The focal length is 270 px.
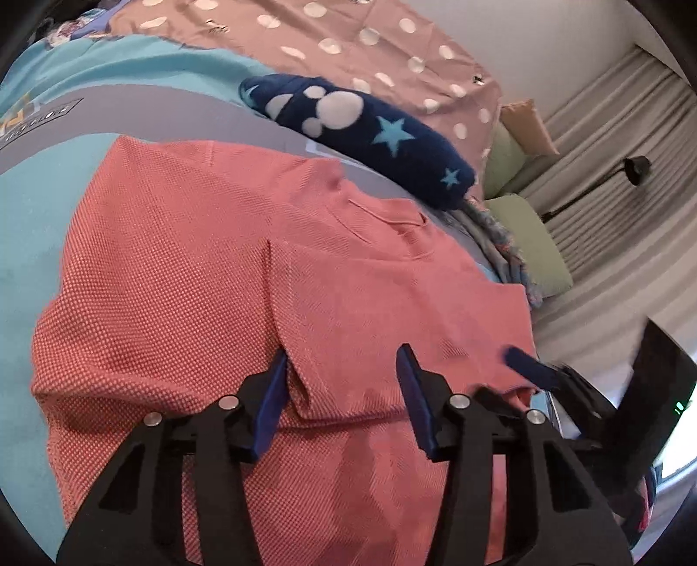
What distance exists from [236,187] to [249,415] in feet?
0.408

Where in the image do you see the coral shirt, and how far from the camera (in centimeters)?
(183, 270), 10.2 centimeters

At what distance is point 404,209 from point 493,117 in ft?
3.654

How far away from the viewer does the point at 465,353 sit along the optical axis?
18.8cm

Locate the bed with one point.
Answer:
(31, 227)

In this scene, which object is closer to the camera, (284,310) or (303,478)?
(303,478)

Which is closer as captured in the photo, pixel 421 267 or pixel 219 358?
pixel 219 358

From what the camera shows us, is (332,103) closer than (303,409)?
No

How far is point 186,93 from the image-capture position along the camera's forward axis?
0.659ft

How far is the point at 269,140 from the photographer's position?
21.0 centimetres

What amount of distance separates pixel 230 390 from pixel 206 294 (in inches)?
1.66

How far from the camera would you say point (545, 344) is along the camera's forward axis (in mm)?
1016

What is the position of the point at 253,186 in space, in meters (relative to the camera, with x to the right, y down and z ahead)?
(-0.056, -0.060, 0.151)

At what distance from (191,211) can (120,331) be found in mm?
70

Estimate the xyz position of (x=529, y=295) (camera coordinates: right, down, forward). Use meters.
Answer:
(0.341, 0.022, 0.411)

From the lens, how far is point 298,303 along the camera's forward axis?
0.432 ft

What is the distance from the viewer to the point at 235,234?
128mm

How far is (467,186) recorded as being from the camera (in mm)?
320

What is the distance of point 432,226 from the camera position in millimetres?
258
